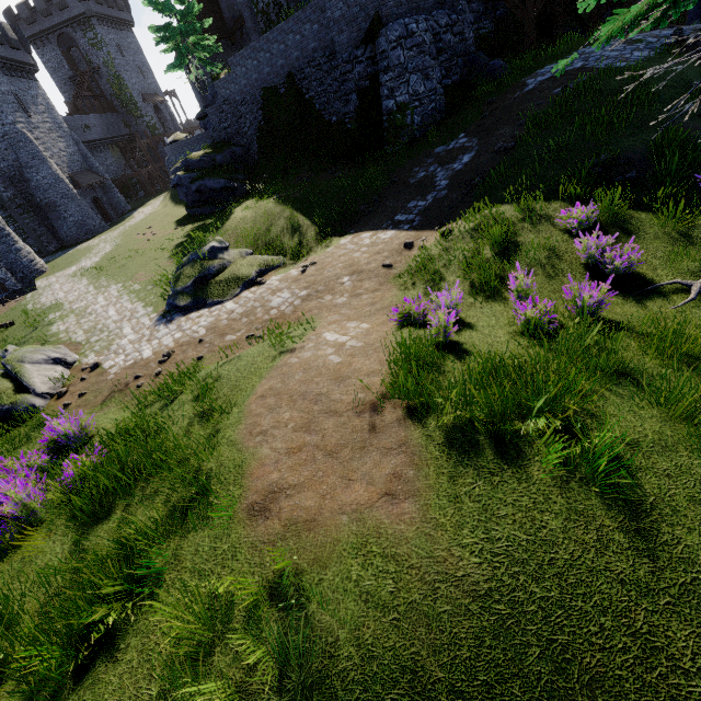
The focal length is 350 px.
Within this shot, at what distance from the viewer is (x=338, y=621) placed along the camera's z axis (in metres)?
2.88

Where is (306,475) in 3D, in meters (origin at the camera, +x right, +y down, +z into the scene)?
(-0.52, 1.46, 4.08)

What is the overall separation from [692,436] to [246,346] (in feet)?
26.6

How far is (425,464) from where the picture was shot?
3.74m

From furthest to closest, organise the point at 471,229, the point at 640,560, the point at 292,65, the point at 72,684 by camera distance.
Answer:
the point at 292,65 > the point at 471,229 > the point at 72,684 > the point at 640,560

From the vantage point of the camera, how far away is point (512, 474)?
332cm

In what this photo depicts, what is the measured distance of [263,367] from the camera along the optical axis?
6730 millimetres

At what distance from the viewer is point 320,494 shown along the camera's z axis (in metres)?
3.84

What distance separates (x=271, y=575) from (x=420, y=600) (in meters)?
1.39

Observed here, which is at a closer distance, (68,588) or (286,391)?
(68,588)

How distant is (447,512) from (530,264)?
547 cm

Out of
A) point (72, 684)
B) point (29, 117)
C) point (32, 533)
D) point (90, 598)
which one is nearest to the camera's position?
point (72, 684)

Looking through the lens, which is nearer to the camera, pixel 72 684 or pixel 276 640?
pixel 276 640

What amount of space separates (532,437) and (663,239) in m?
5.38

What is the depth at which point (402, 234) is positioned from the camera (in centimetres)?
1057

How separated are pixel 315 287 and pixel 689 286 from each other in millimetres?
7757

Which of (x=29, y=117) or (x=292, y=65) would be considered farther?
(x=29, y=117)

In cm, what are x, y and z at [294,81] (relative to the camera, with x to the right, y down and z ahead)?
(-307, -1462, 1906)

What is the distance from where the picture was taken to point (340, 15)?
1514 centimetres

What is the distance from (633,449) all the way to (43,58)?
244ft

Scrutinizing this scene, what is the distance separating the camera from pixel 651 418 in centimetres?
343

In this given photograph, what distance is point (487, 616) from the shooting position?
2715 millimetres

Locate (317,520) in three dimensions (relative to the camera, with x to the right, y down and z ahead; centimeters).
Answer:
(-34, 176, 362)
